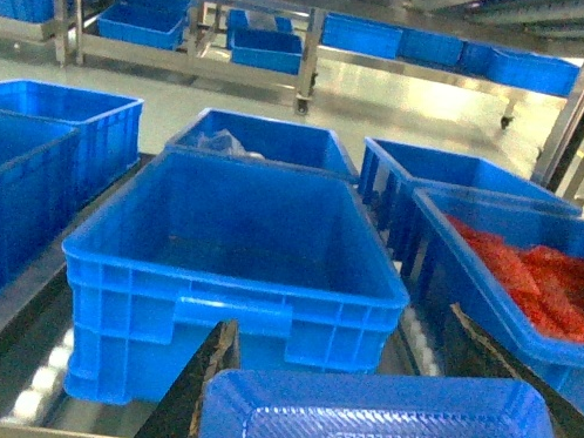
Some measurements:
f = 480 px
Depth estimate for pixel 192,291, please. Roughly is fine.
about 16 inches
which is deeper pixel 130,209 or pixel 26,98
pixel 26,98
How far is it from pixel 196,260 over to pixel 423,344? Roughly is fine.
about 15 inches
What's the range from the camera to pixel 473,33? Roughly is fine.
about 43 inches
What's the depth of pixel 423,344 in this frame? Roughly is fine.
about 26 inches
